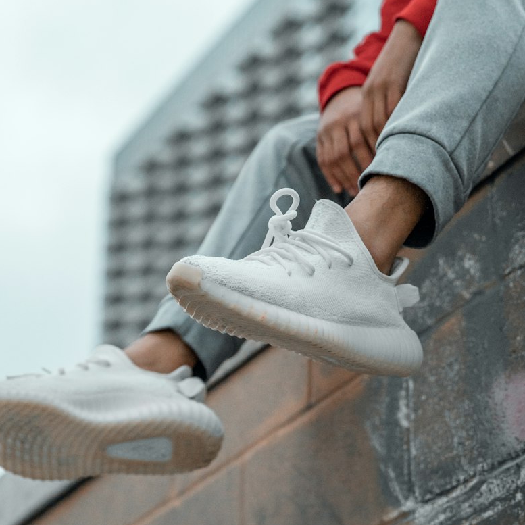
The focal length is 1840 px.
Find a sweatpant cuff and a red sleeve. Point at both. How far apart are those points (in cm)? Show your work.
Sweatpant cuff: pixel (425, 176), depth ≈ 180.6 cm
Red sleeve: pixel (389, 13), depth ≈ 233.4 cm
Offset in the image plane ≈ 25.0 cm
Depth offset = 233.4 − 180.6 = 52.8 cm
Straight-line distance = √(offset in the image plane² + depth offset²) = √(25.0² + 52.8²) = 58.4 cm
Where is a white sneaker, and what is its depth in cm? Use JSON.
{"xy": [90, 420], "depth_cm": 194.2}
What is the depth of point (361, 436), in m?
2.166
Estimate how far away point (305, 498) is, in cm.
223.4
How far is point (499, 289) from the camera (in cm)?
200.1
